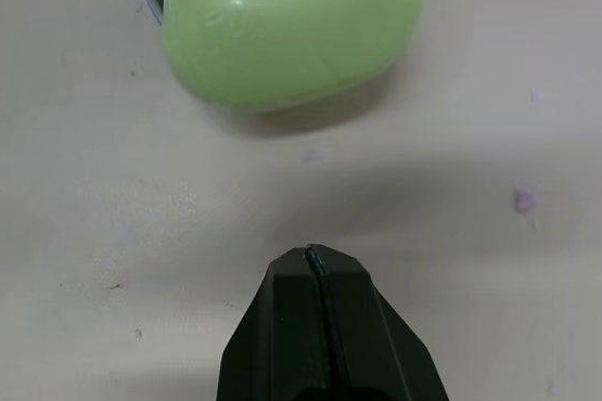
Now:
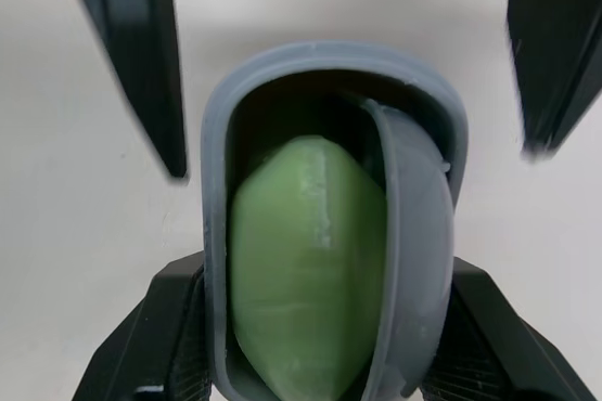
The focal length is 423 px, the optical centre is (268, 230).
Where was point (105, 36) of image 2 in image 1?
moved
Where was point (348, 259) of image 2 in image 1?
moved
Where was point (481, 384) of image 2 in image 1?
on the gripper
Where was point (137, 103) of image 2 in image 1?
moved
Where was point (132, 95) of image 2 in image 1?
moved
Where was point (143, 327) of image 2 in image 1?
on the gripper
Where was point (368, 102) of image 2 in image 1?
moved
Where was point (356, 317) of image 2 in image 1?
moved
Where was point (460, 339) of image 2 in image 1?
on the gripper
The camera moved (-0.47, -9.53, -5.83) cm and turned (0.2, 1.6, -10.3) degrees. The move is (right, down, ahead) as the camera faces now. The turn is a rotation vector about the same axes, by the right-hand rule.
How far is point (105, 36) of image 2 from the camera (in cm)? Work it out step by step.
In image 1: it moved, so can't triangulate
Depth by eye ≈ 6.2 cm
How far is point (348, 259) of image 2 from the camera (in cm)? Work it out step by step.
In image 1: it moved, so can't triangulate
Depth by eye ≈ 5.9 cm
